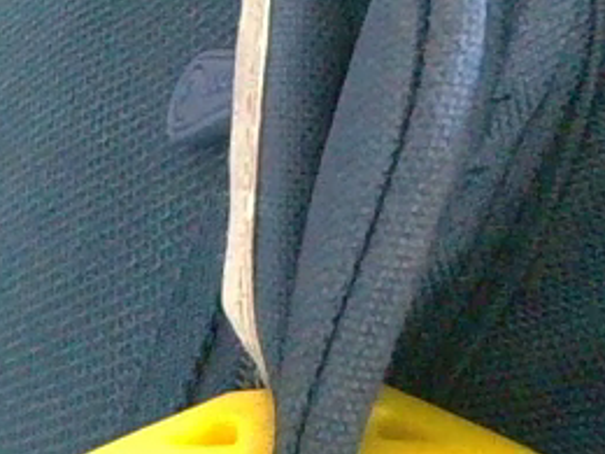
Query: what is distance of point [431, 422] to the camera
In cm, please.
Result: 8.5 centimeters
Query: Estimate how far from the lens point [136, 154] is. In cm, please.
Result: 12.2 centimeters
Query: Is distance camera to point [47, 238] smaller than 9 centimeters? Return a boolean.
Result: false
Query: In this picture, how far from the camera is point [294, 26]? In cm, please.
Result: 9.3 centimeters
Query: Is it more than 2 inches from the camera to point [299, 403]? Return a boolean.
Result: true
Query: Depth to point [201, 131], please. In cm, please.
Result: 11.6 centimeters
